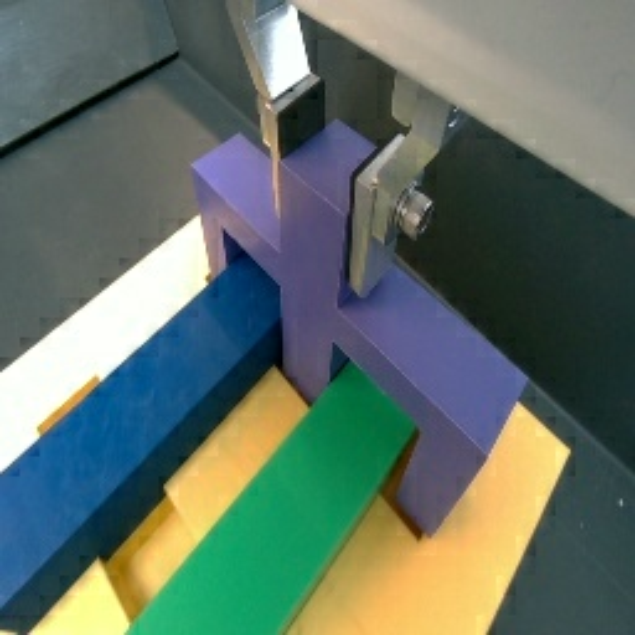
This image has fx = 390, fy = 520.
From the camera's viewpoint, the closer of the spot at <16, 293> and the spot at <65, 425> is the spot at <65, 425>.
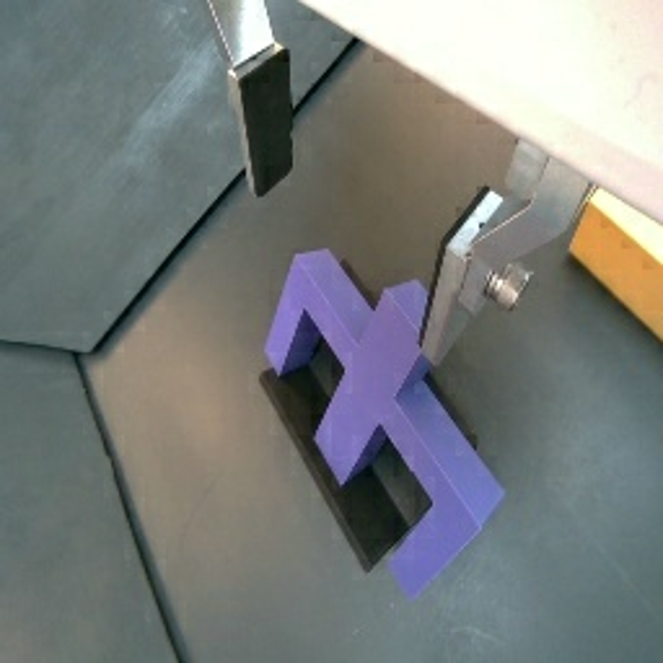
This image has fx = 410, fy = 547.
From the camera's viewpoint, the closer of the spot at <195, 306> and the spot at <107, 638> is the spot at <107, 638>.
